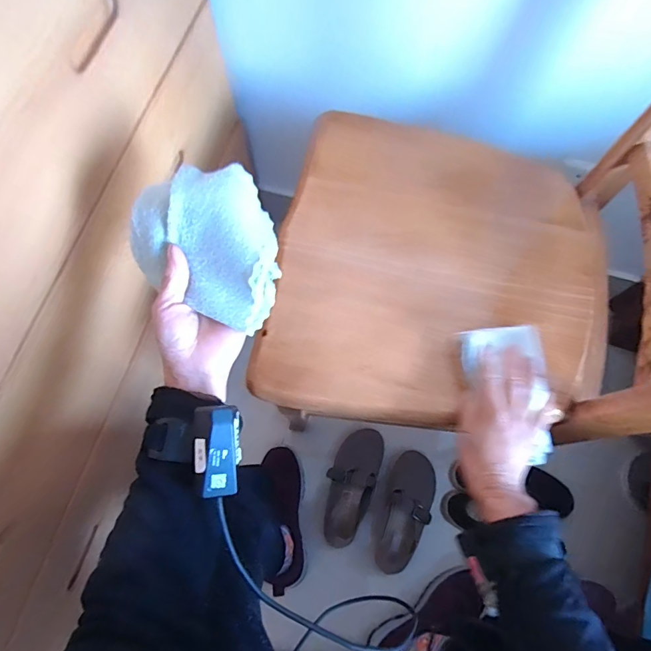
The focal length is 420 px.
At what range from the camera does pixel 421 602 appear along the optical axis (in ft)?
2.31

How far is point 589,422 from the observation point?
17.25 inches

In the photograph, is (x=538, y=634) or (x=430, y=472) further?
(x=430, y=472)

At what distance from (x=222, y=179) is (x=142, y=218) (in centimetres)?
7.7

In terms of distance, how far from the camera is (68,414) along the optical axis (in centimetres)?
49.2

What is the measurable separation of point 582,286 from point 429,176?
0.24m

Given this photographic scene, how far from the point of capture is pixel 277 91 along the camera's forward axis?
735 mm

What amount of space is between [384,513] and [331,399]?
411mm

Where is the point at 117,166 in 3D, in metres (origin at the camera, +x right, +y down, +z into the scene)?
(-0.227, -0.172, 0.484)

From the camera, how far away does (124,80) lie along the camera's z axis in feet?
1.53

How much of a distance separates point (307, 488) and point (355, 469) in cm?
11.1

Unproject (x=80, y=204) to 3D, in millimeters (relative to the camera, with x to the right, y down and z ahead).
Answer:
(-245, -120, 442)

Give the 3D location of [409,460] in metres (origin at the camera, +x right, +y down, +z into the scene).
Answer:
(0.161, 0.260, 0.781)

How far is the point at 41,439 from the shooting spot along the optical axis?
1.510ft

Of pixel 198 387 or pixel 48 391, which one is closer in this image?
pixel 198 387

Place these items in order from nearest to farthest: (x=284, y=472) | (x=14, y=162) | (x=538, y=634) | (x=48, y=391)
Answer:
(x=538, y=634), (x=14, y=162), (x=48, y=391), (x=284, y=472)

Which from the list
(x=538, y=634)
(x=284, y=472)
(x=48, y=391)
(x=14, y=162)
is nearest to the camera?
(x=538, y=634)

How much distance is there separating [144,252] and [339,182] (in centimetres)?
27.5

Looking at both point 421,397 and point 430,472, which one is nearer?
point 421,397

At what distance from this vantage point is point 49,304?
0.43m

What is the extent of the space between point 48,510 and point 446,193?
63.4 cm

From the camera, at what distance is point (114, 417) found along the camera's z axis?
590mm

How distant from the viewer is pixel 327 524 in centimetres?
73.8
